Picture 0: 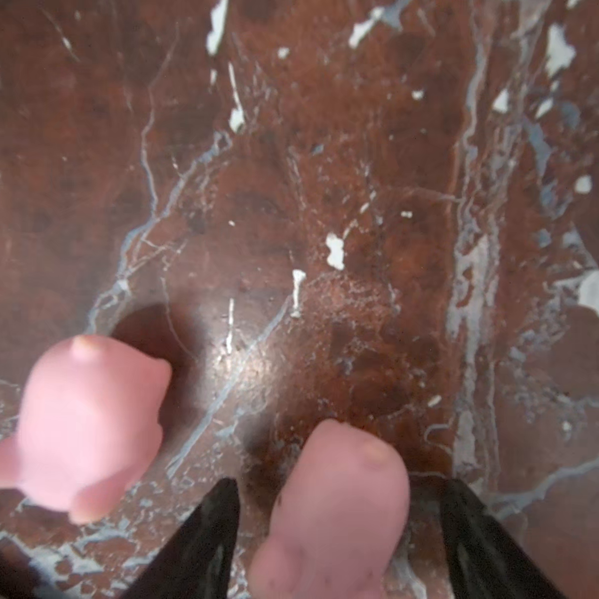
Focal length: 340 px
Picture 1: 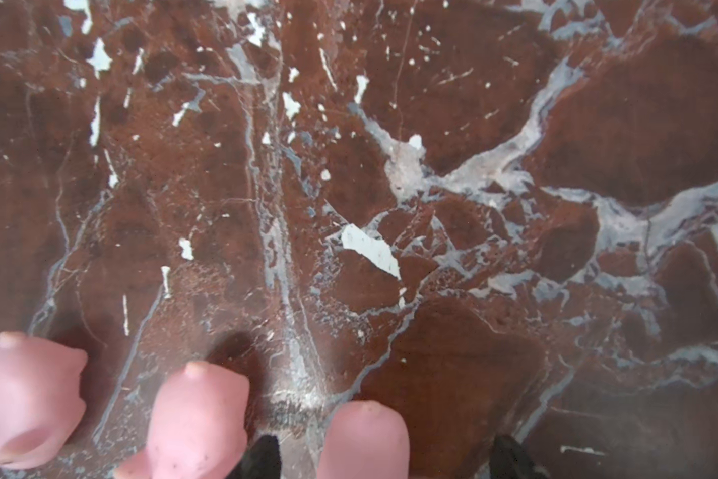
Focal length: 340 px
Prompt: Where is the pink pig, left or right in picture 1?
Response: left

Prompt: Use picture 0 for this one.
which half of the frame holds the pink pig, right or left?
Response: left

